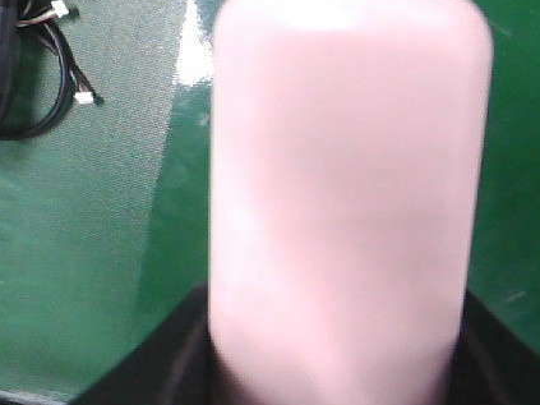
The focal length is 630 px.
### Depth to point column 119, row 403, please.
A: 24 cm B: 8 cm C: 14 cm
B

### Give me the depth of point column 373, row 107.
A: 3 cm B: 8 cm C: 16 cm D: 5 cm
B

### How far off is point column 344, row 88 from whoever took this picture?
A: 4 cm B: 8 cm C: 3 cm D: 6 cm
B

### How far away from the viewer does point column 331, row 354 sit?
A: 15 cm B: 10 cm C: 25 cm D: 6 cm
B

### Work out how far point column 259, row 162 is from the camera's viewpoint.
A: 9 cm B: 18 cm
A

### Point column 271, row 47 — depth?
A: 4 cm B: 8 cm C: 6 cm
B

